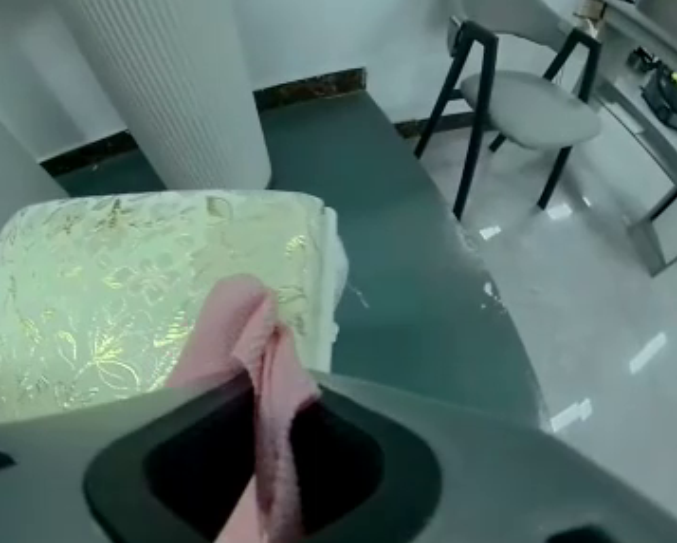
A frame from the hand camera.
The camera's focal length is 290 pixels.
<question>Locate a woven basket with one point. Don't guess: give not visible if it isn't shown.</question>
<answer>not visible</answer>
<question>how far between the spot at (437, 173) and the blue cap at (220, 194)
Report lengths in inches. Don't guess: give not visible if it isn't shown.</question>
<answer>not visible</answer>
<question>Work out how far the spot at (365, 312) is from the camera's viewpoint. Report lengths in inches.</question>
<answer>Approx. 23.7 in</answer>
